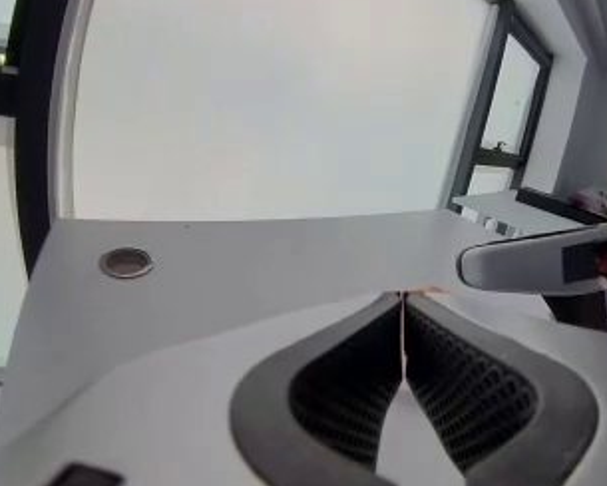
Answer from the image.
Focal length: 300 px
Compared with point (444,257), is point (285,122) closer to the camera? Return a boolean.

False

In the actual world, point (408,132) is how far from point (444,257) in cm? Digits only.

79.9

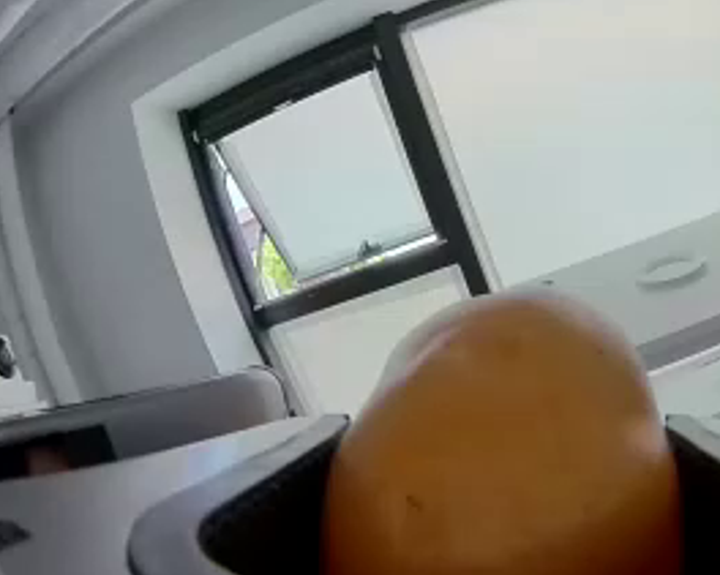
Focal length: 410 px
Compared with point (661,200), is point (345,243) closer to the camera? Return a boolean.

False

In the actual world, point (135,205) is how far from point (336,219) in cm? Digits only.

78.4

